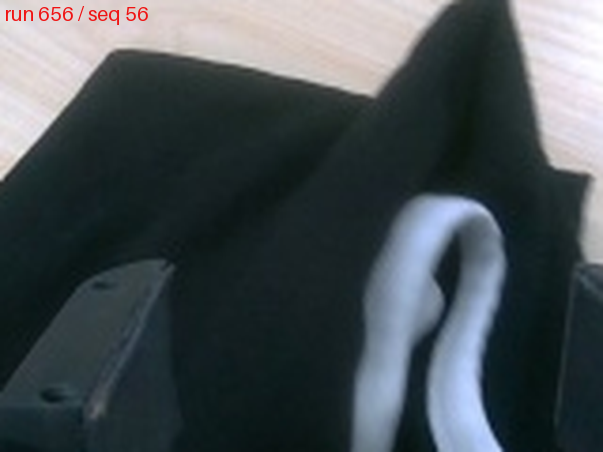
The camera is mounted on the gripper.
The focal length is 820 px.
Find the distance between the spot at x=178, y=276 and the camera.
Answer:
The range from the camera to the spot at x=178, y=276 is 20.4 cm.
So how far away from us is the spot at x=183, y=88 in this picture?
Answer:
From the look of it, the spot at x=183, y=88 is 24.3 cm from the camera.
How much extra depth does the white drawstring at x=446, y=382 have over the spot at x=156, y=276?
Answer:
From the camera, the white drawstring at x=446, y=382 is more distant than the spot at x=156, y=276 by 8.0 cm.
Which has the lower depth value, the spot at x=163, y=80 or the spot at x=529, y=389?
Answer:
Of the spot at x=163, y=80 and the spot at x=529, y=389, the shallower in depth is the spot at x=529, y=389.
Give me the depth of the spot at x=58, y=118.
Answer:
The range from the camera to the spot at x=58, y=118 is 24.2 cm.
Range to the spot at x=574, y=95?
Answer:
The camera sees the spot at x=574, y=95 at a depth of 23.8 cm.
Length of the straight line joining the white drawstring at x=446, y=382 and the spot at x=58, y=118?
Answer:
From the white drawstring at x=446, y=382 to the spot at x=58, y=118 it is 13.8 cm.
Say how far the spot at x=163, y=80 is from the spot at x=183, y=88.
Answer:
Going straight from the spot at x=163, y=80 to the spot at x=183, y=88 covers 0.7 cm.
